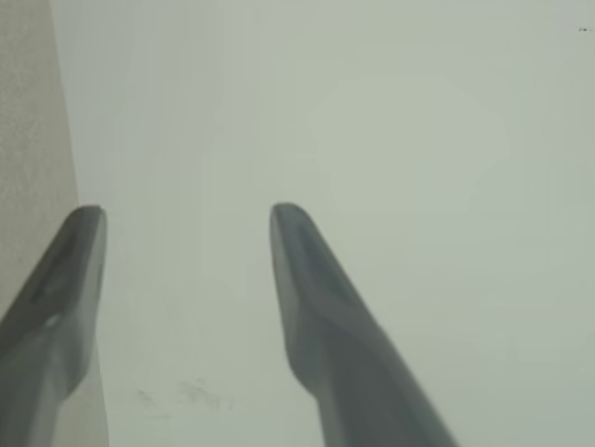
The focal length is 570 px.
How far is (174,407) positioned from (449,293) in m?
0.485

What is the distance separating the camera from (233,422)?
0.980m

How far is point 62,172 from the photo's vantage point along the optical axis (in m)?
0.367

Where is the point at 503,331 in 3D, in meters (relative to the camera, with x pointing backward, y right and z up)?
(-0.871, 0.289, -0.153)

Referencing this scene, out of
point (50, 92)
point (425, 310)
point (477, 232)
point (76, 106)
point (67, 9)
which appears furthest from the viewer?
point (425, 310)

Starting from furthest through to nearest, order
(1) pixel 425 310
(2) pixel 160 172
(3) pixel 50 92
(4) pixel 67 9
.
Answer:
1. (1) pixel 425 310
2. (2) pixel 160 172
3. (4) pixel 67 9
4. (3) pixel 50 92

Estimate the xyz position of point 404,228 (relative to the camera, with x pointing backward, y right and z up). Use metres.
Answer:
(-0.748, 0.131, -0.006)

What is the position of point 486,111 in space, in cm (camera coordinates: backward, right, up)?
(-65.7, 20.6, 12.6)

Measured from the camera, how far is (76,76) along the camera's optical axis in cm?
58.7

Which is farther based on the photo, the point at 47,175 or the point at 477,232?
the point at 477,232

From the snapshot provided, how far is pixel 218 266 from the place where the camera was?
77.0cm

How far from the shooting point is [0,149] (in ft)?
0.873

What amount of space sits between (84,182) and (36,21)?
0.388 metres

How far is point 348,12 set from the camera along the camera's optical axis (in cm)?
57.5

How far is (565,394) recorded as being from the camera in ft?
3.070

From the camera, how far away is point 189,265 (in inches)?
30.19

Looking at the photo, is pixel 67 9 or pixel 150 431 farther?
pixel 150 431

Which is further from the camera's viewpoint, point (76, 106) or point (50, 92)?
point (76, 106)

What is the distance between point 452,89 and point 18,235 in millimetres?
495

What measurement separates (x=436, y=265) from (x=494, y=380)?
263mm

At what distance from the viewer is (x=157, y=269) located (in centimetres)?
76.6

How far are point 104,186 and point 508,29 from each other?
48.9 centimetres

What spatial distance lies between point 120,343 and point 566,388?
68.2cm
